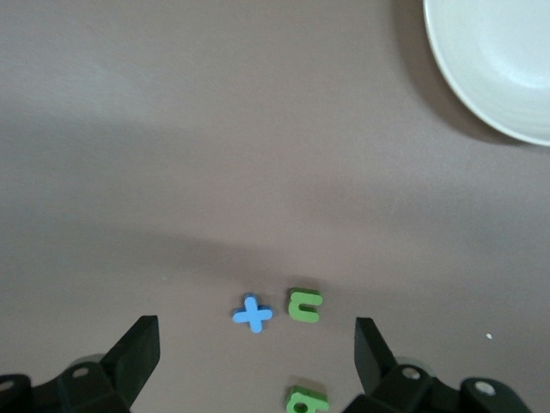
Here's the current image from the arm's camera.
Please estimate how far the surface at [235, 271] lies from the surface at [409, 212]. Just about 13.8cm.
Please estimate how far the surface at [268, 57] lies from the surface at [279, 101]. Just about 3.0cm.
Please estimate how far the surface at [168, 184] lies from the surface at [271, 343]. Just about 14.8cm.
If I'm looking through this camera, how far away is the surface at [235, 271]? I'd estimate 25.5cm.
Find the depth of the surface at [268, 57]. It's 22.7cm away.
